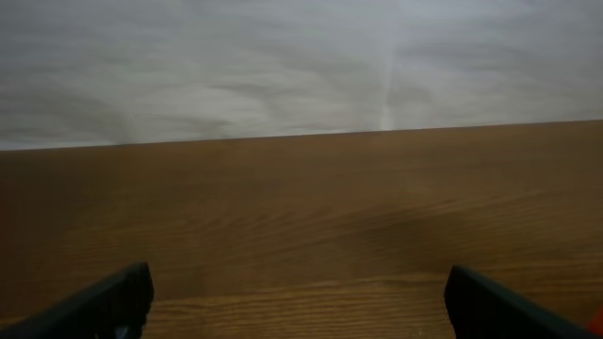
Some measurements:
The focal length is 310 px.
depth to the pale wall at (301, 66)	0.59 m.
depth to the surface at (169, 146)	0.61 m.
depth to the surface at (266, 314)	0.28 m.
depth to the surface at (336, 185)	0.47 m.
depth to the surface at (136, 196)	0.46 m.
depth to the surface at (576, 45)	0.62 m.
